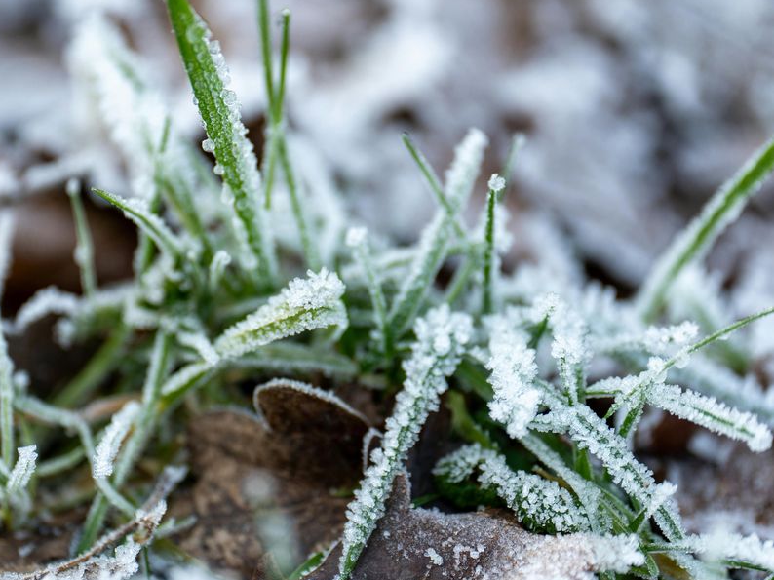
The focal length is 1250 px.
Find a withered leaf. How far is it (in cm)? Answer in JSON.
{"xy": [270, 474], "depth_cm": 17.5}
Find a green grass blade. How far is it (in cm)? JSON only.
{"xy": [222, 125], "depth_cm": 16.1}
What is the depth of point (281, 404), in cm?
16.9
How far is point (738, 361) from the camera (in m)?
0.195
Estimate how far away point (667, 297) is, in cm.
20.0
